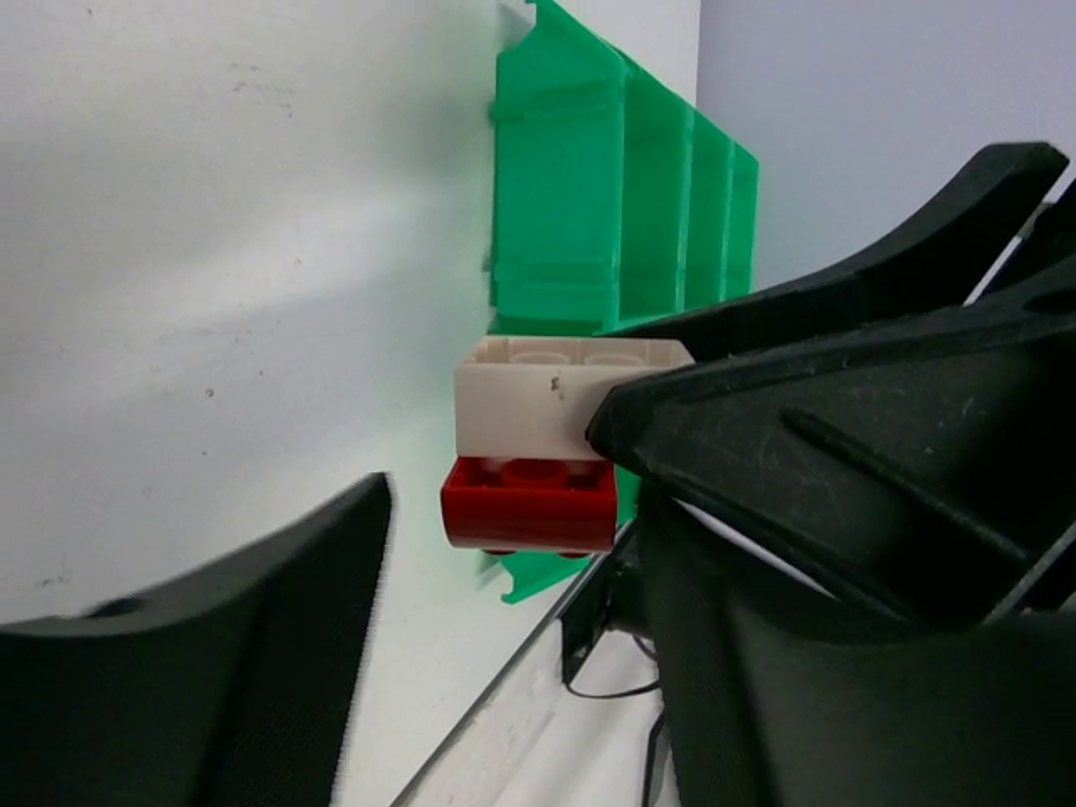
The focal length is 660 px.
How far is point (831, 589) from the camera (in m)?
0.120
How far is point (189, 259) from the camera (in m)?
0.224
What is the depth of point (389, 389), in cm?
32.6
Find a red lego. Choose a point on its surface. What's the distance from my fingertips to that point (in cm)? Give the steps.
Where the fingertips would meet: pixel (509, 486), depth ≈ 14.9 cm
Red lego: pixel (547, 505), depth ≈ 12.2 cm
Ahead = object depth - fingertip depth = 12.2 - 14.9 = -2.7 cm
Right of the fingertips ≈ 0.8 cm
Down from the fingertips ≈ 0.0 cm
Total distance = sqrt(ahead^2 + right^2 + down^2) = sqrt((-2.7)^2 + 0.8^2 + 0.0^2) = 2.8 cm
